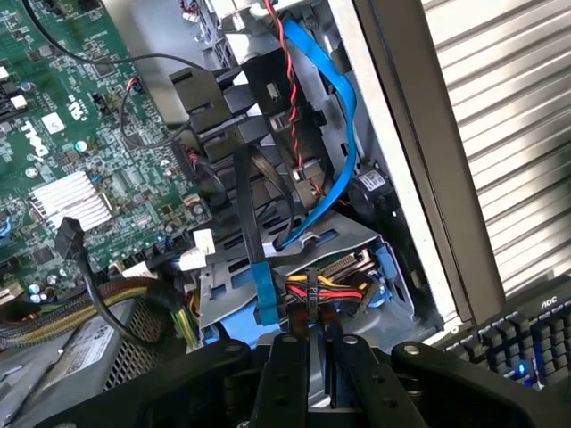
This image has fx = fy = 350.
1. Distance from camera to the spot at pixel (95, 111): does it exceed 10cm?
yep
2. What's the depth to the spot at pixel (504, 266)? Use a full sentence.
The distance between the lens and the spot at pixel (504, 266) is 42.1cm.
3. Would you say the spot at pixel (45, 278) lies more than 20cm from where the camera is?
yep
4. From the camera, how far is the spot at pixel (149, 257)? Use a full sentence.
Seen from the camera, the spot at pixel (149, 257) lies at a depth of 28.5cm.
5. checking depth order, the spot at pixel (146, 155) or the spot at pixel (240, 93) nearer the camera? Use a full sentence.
Checking the spot at pixel (146, 155) against the spot at pixel (240, 93), the one with less depth is the spot at pixel (240, 93).
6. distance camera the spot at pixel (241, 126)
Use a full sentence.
The camera's distance to the spot at pixel (241, 126) comes out to 22.4cm.
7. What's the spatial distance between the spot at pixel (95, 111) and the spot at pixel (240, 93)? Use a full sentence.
The spot at pixel (240, 93) lies at a distance from the spot at pixel (95, 111) of about 13.2cm.
